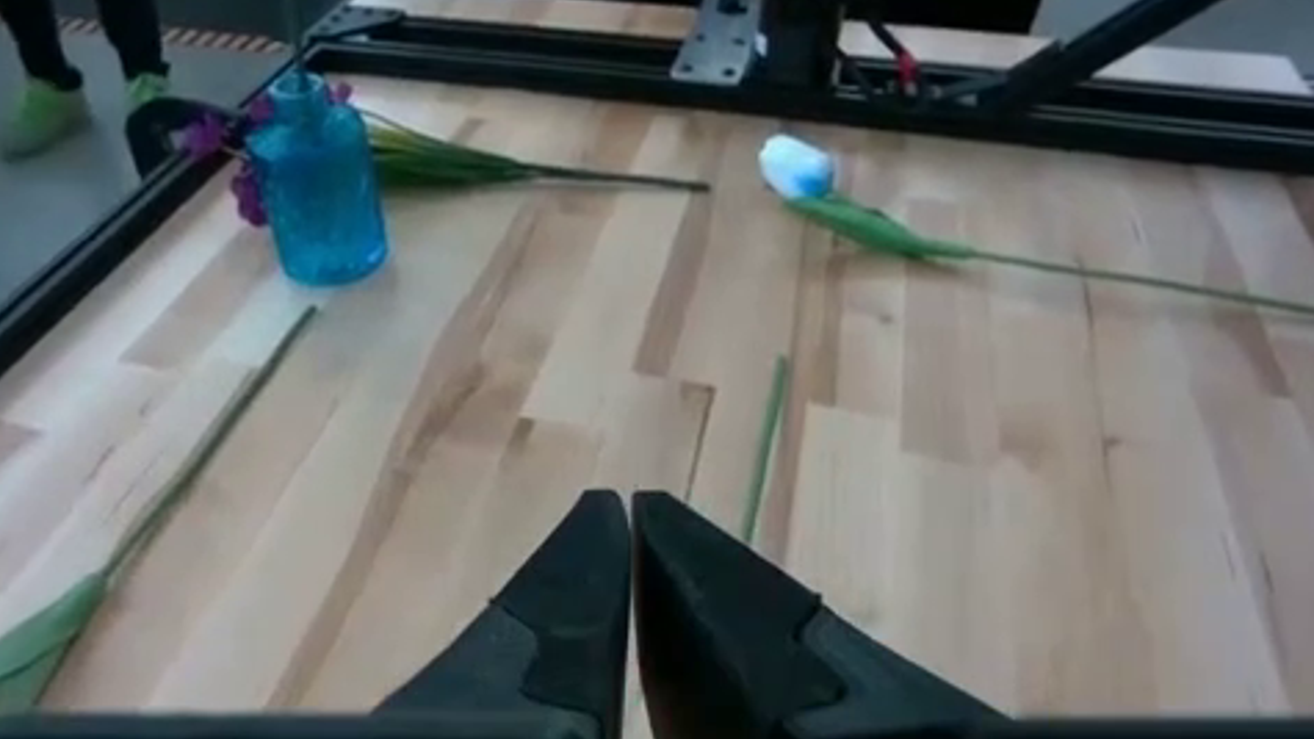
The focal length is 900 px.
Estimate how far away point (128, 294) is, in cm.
51.0
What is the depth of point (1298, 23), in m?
2.673
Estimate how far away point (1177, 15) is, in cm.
51.8
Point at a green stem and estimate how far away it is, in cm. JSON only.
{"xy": [991, 256], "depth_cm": 50.3}
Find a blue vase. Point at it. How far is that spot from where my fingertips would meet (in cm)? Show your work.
Where the fingertips would meet: pixel (630, 527), depth: about 11.0 cm
Blue vase: pixel (308, 150), depth: about 46.8 cm
Forward = object depth - fingertip depth = 46.8 - 11.0 = 35.8 cm
Right of the fingertips: about -13.5 cm
Down from the fingertips: about -13.4 cm
Distance = sqrt(forward^2 + right^2 + down^2) = sqrt(35.8^2 + (-13.5)^2 + (-13.4)^2) = 40.5 cm
